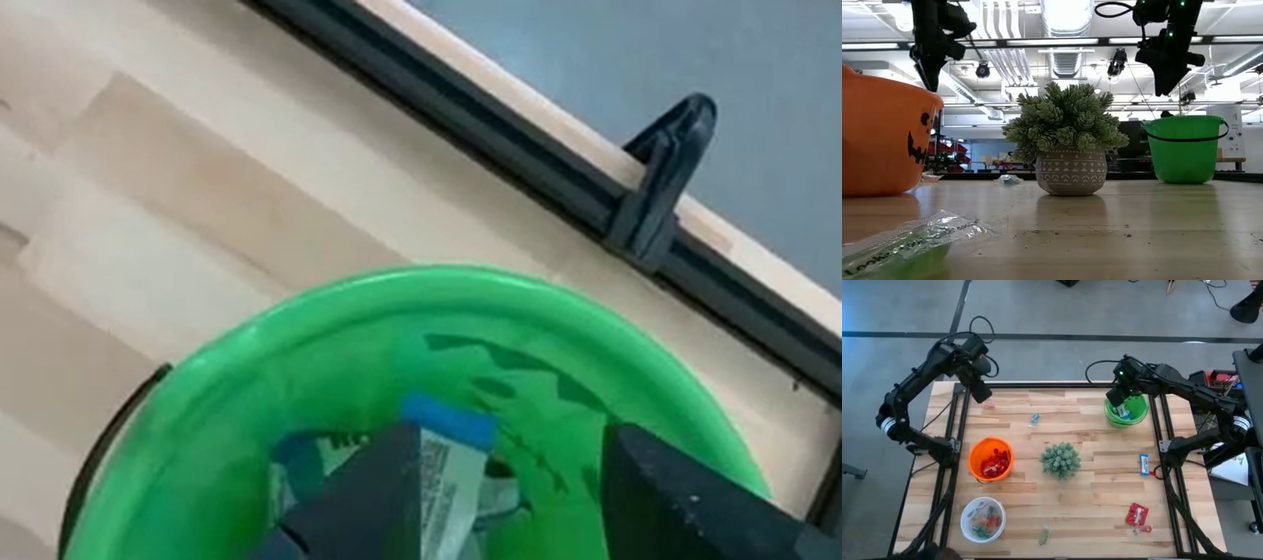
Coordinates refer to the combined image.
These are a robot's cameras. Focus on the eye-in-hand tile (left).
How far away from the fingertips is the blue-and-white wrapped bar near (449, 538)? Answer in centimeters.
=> 14.3 centimeters
